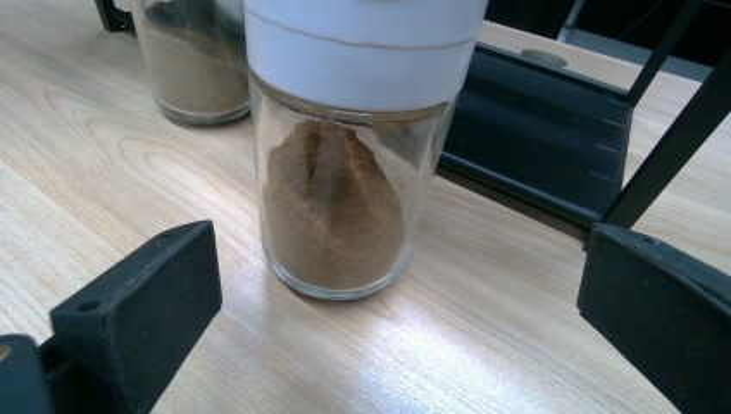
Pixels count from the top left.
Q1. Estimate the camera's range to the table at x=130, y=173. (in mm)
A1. The table at x=130, y=173 sits about 182 millimetres away.

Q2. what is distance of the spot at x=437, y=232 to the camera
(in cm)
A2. I'd estimate 18 centimetres.

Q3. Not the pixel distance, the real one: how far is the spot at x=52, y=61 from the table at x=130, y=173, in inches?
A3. Somewhere around 6 inches.

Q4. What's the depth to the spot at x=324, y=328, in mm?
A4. Its depth is about 134 millimetres.

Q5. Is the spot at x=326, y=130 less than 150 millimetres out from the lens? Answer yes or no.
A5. yes

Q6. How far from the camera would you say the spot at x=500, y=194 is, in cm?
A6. About 21 centimetres from the camera.

